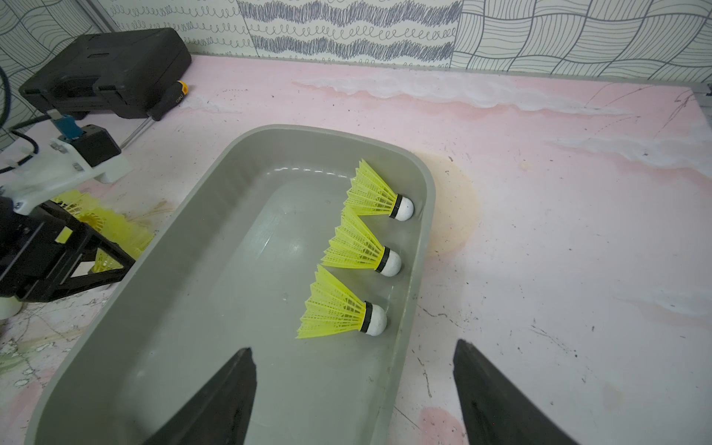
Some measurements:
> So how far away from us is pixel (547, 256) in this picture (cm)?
around 26.3cm
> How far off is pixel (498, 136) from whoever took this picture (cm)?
around 35.1cm
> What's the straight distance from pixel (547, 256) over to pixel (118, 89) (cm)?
around 66.1cm
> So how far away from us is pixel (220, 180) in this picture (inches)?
around 11.7in
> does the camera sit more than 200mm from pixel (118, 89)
yes
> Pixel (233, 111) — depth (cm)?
around 44.5cm
